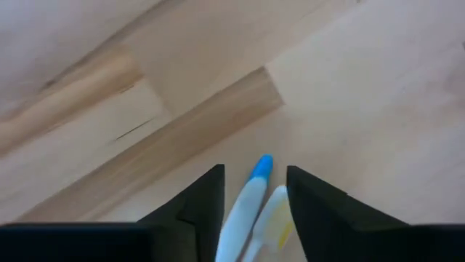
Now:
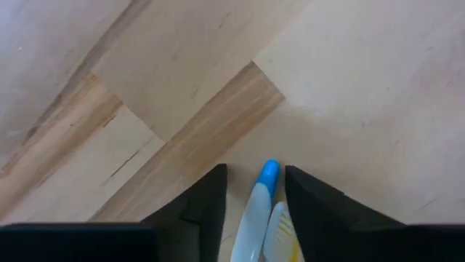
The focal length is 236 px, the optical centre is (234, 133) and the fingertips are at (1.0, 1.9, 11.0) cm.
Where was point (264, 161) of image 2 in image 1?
[259, 156]
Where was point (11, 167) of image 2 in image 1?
[18, 112]
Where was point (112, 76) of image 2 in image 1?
[140, 53]
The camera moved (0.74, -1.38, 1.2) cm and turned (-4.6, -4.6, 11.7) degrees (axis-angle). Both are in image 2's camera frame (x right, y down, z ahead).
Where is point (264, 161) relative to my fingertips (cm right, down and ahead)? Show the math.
Match in image 1: (259, 156)
Lens distortion: small
Without the rotation = (259, 156) rotated by (4.6, 4.6, -11.7) degrees = (280, 130)
Disparity in y = 130 - 161 = -31 px
Pixels from centre = 130 - 133 = -3 px
Depth = (focal length · move down - pixels from centre · move ahead) / disparity = (236 · (-1.38) - (-3) · 1.2) / (-31) = (-325.68 - (-3.6)) / (-31) = -322.08 / (-31) = 10.4 cm
Right of the camera = (x - centre x) · depth / focal length = (264 - 234) · 10.4 / 236 = 1.3 cm
Down from the camera = (y - centre y) · depth / focal length = (161 - 133) · 10.4 / 236 = 1.2 cm
From the fingertips = (right, down, depth) - fingertips = (1.3, 1.2, 10.4) - (1.0, 1.9, 11.0) = (0.3, -0.7, -0.6) cm
Between the fingers? yes
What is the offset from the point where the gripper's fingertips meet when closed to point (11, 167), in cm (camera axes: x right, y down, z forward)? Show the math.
Match in image 1: (18, 112)
Lens distortion: small
Without the rotation = (18, 112) rotated by (4.6, 4.6, -11.7) degrees = (48, 135)
Disparity in x = 48 - 11 = 37 px
Pixels from centre = 48 - 234 = -186 px
Depth = (focal length · move right - pixels from centre · move ahead) / disparity = (236 · 0.74 - (-186) · 1.2) / 37 = (174.64 - (-223.2)) / 37 = 397.84 / 37 = 10.8 cm
Right of the camera ≈ -10.4 cm
Down from the camera ≈ 1.6 cm
From the fingertips = (right, down, depth) - fingertips = (-10.4, 1.6, 10.8) - (1.0, 1.9, 11.0) = (-11.4, -0.3, -0.2) cm
Between the fingers? no
